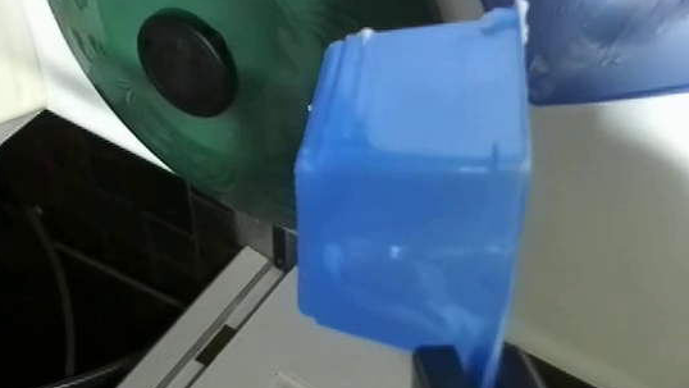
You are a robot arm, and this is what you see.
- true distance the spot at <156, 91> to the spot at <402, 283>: 33.2cm.
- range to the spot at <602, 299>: 44.0cm.
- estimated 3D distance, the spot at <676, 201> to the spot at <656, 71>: 13.0cm.
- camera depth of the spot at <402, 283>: 16.5cm.
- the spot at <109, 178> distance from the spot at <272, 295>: 53.4cm.
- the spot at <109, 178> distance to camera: 208.2cm.
